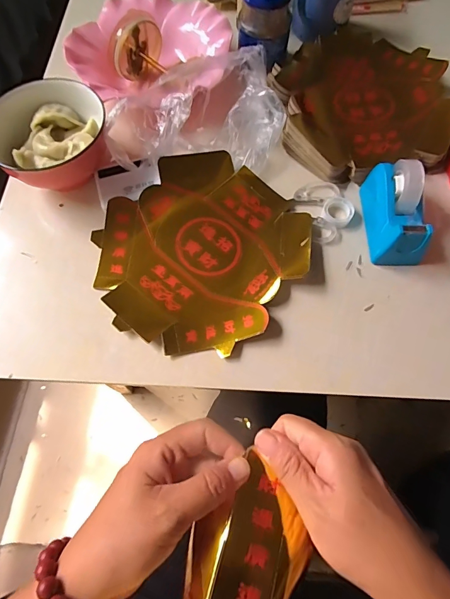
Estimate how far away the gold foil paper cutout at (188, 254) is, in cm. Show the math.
Edge pixels: (91, 241), (312, 241)
Physical span ~ 25.2 cm
Span in pixels = 312 - 91 = 221 px
Focal length ~ 370 px
Distance = focal length * physical span / span in pixels = 370 * 25.2 / 221 = 42.2 cm
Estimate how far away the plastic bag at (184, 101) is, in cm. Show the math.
Edge pixels: (107, 113), (285, 113)
Physical span ~ 22.3 cm
Span in pixels = 285 - 107 = 178 px
Distance = focal length * physical span / span in pixels = 370 * 22.3 / 178 = 46.4 cm
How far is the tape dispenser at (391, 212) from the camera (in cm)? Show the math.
Edge pixels: (389, 163), (403, 265)
Physical span ~ 11.5 cm
Span in pixels = sqrt((403 - 389)**2 + (265 - 163)**2) = 103 px
Distance = focal length * physical span / span in pixels = 370 * 11.5 / 103 = 41.3 cm
